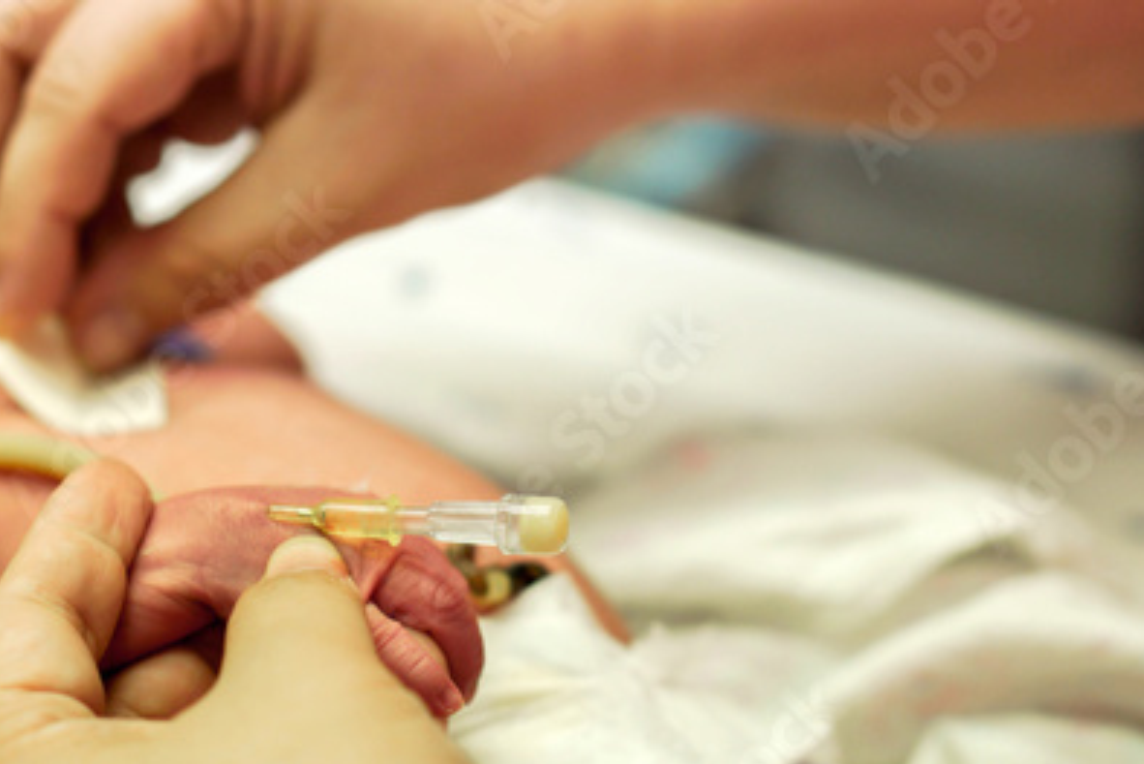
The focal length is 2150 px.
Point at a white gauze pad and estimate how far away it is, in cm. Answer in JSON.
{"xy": [74, 384], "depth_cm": 47.0}
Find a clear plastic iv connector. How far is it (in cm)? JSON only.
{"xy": [445, 521], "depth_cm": 36.0}
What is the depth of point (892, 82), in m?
0.53
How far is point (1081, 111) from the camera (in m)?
0.54
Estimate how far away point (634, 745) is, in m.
0.42
